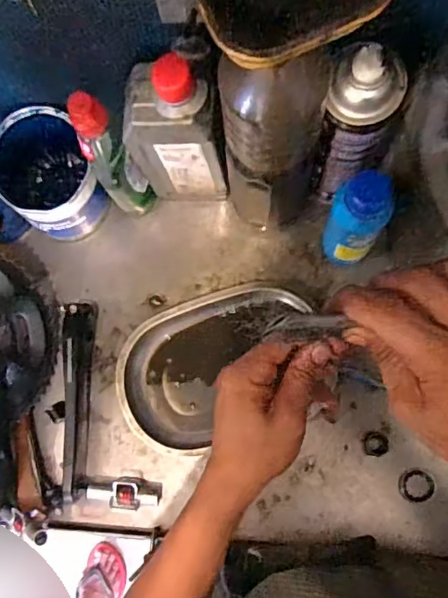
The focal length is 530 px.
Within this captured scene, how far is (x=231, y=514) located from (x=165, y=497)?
7.34 inches

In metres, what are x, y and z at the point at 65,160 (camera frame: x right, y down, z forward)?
(-0.174, -0.147, 0.610)

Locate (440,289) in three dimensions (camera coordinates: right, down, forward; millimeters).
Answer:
(118, -3, 304)

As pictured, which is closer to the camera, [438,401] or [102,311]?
[438,401]

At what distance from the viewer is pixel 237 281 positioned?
1.922ft

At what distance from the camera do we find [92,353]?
1.900 ft

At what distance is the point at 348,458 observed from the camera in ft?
1.729

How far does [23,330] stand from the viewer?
0.562 metres

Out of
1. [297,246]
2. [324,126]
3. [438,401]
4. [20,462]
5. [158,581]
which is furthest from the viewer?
[297,246]

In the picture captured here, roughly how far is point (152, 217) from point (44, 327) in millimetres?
171

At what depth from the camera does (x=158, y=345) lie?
562 millimetres

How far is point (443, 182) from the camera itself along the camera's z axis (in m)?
0.433

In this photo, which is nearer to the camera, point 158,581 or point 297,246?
point 158,581

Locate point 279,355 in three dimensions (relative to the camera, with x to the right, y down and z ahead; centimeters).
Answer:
(3.8, 4.1, 37.3)

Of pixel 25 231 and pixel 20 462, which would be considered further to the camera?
pixel 25 231

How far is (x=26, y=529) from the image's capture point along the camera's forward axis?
46.4cm

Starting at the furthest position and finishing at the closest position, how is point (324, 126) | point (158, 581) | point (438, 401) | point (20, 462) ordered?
point (20, 462) > point (324, 126) > point (158, 581) > point (438, 401)

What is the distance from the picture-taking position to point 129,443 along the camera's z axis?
558 millimetres

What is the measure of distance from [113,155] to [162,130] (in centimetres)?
6.7

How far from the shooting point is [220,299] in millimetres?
570

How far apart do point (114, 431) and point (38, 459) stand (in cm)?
8.8

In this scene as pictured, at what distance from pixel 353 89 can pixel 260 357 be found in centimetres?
21.7

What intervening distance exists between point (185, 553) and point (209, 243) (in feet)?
1.111
